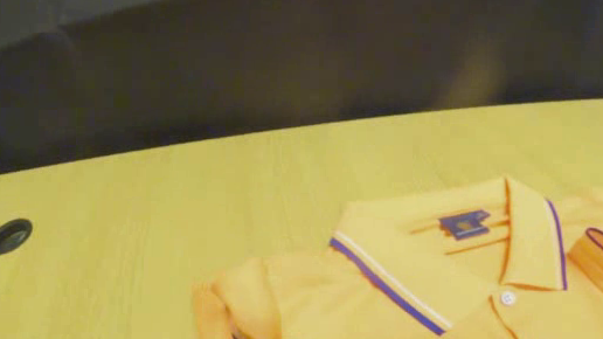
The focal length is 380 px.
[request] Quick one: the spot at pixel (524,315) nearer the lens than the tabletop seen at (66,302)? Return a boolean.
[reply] true
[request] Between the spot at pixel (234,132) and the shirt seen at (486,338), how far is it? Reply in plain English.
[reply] distance from the shirt seen at (486,338) to the spot at pixel (234,132) is roughly 36.4 centimetres
